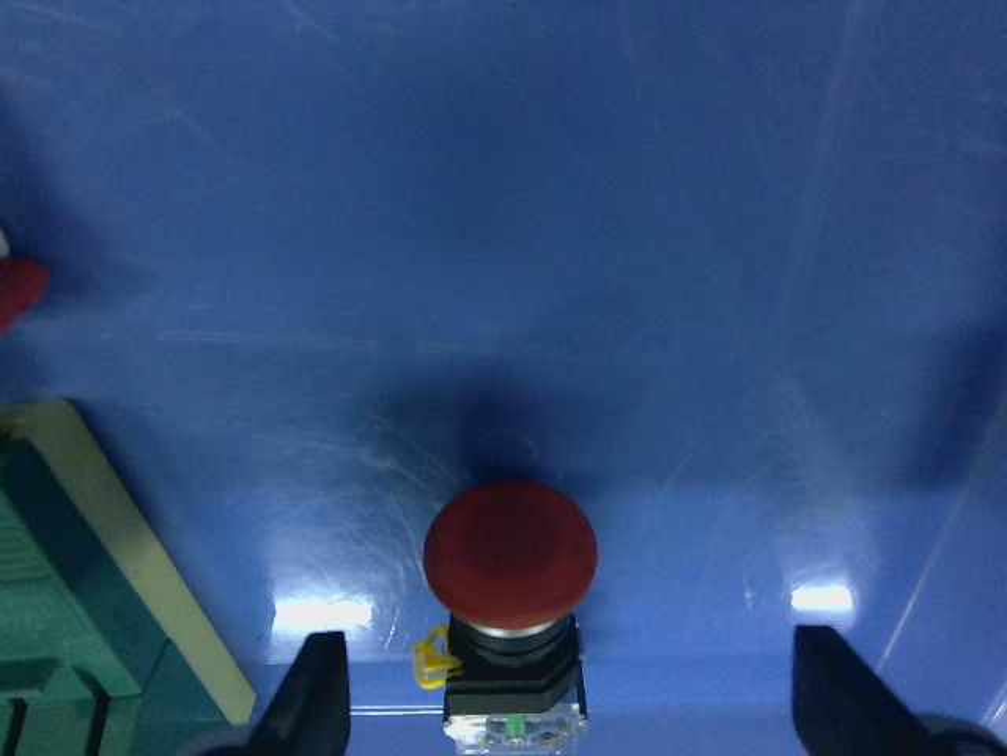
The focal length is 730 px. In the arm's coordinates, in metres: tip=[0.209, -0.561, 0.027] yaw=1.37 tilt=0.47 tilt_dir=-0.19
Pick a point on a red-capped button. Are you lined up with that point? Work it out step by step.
Red-capped button: at (512, 550)
Going straight down, the gripper lands at: (563, 633)
Gap right in the image ≈ -0.011 m
Gap up in the image ≈ 0.019 m
Image right, in the arm's axes = (cos(yaw), sin(yaw)) = (cos(1.37), sin(1.37)) = (0.199, 0.980)
Image up, in the arm's axes = (-sin(yaw), cos(yaw)) = (-0.980, 0.199)
Move = gap right × image right + gap up × image up = -0.011 × (0.199, 0.980) + 0.019 × (-0.980, 0.199) = (-0.021, -0.007) m
New position = tip + move = (0.209, -0.561) + (-0.021, -0.007) = (0.188, -0.568) m
Distance to move = √((-0.021)² + (-0.007)²) = 0.022 m
Lined up (within 0.02 m)? 0.022 ≥ 0.02, so no
